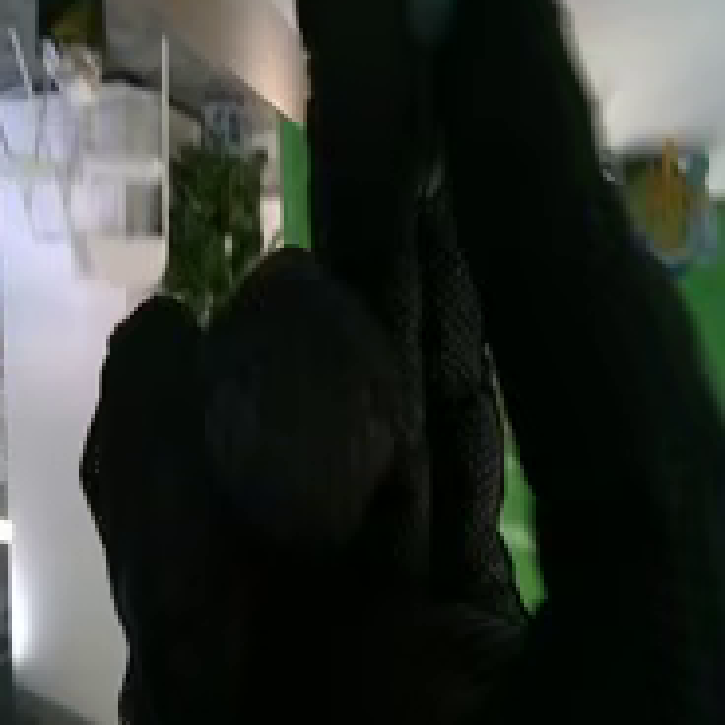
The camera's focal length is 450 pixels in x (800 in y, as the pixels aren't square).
the leafy plant at (210, 218) to pixel (72, 537) straight line (feet)	5
depth at the leafy plant at (210, 218) (feet)	9
depth to pixel (80, 652) (feet)	9
pixel (238, 195) observed depth (feet)	9
pixel (230, 120) or pixel (159, 45) farther away	pixel (230, 120)
depth reading for pixel (72, 537) (feet)	9
pixel (230, 120) → pixel (13, 553) length (feet)	7
range to pixel (13, 553) (feet)	9
